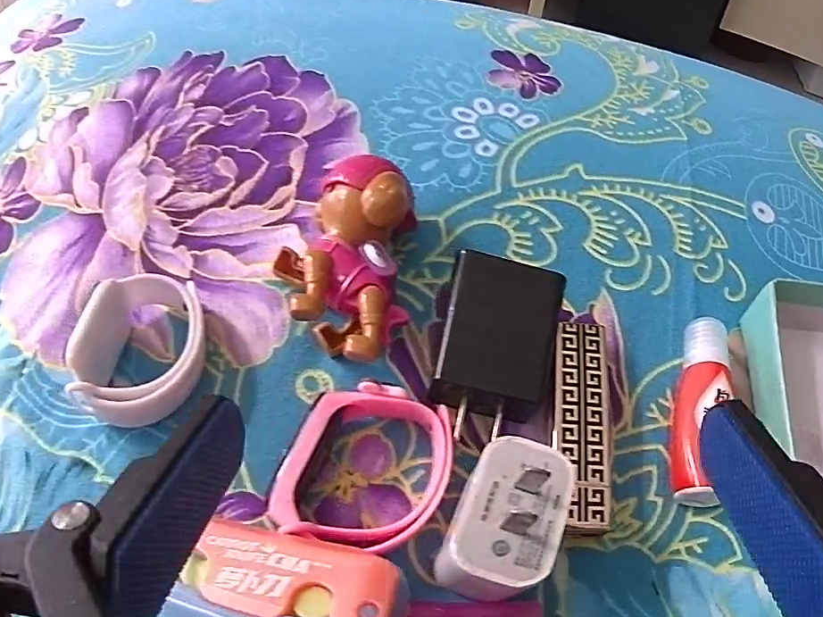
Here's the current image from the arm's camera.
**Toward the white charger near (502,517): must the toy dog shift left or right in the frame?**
right

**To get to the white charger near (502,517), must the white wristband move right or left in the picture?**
right

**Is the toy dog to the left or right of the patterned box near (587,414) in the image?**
left

